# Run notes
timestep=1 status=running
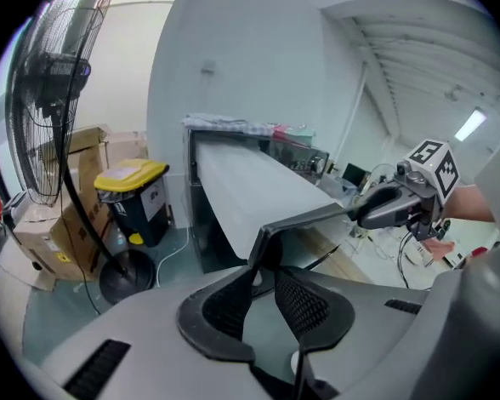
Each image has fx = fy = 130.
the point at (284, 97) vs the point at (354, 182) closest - The point at (284, 97)
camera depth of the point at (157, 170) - 735 mm
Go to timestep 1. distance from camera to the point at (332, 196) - 1520 mm
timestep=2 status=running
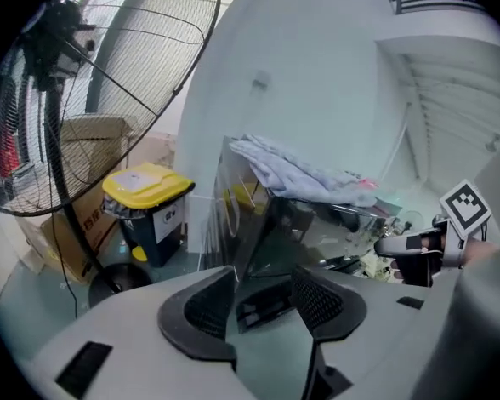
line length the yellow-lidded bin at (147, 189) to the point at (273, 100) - 844 mm
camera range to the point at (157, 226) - 576 mm
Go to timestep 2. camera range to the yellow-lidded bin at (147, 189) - 502 mm
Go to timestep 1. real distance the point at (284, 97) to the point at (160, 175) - 1192 mm
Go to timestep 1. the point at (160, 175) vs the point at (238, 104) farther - The point at (238, 104)
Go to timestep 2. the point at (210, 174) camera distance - 822 mm
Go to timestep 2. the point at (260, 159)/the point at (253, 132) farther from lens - The point at (253, 132)
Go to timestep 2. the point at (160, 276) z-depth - 670 mm
